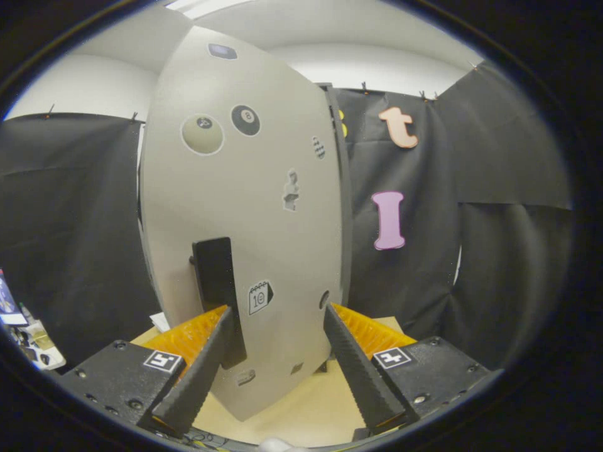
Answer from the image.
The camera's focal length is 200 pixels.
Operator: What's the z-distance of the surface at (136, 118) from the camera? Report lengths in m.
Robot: The camera is 0.788 meters from the surface at (136, 118).
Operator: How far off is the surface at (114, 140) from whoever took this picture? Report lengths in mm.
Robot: The surface at (114, 140) sits about 676 millimeters away.
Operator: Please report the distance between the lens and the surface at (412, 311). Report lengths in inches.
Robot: Somewhere near 36.6 inches.
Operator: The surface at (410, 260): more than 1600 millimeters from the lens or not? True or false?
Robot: false
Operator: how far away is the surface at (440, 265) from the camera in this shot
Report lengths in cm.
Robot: The surface at (440, 265) sits about 87.7 centimeters away.
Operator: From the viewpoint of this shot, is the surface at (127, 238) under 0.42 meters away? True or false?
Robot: false
